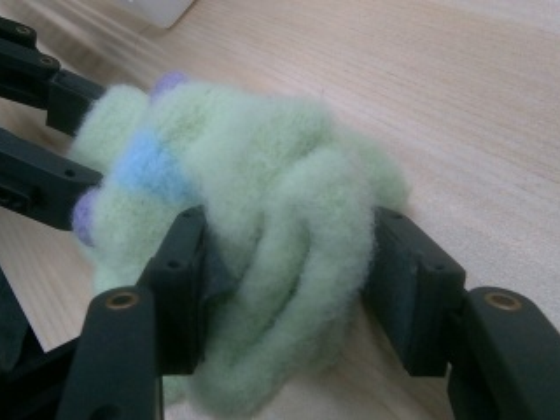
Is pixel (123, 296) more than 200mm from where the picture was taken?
nope

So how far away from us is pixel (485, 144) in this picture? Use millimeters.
113mm

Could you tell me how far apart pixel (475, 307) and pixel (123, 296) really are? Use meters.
0.060m

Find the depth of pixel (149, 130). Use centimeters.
9.2cm

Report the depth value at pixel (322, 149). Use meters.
0.084m

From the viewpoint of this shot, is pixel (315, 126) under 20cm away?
yep

